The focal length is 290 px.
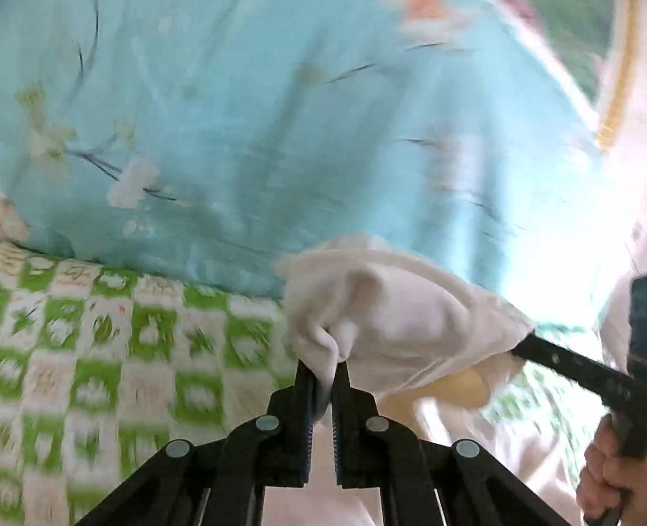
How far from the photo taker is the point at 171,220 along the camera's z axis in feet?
0.595

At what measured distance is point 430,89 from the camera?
0.155m

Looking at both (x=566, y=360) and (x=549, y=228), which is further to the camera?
(x=549, y=228)

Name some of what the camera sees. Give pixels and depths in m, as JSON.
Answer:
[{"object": "green-checked bedsheet", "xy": [89, 351], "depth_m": 0.154}, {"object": "soft white cotton garment", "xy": [389, 314], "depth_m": 0.105}]

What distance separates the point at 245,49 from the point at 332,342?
0.154m

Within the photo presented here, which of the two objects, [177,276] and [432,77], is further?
[177,276]

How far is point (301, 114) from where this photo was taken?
157 mm

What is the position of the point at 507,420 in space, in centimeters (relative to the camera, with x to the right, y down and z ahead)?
(21.9, 17.8, 25.8)

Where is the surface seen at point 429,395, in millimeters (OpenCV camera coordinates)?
(63, 76, 152)

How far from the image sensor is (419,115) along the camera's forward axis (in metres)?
0.166

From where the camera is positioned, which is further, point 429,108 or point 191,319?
point 191,319

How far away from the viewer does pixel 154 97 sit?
0.418 feet

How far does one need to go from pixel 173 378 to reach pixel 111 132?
0.170 metres

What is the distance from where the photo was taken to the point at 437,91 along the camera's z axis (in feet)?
0.512

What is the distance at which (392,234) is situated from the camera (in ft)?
0.733

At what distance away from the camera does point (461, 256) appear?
25.0 centimetres

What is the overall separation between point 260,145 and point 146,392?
0.591 feet

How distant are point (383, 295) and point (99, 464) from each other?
0.200 metres
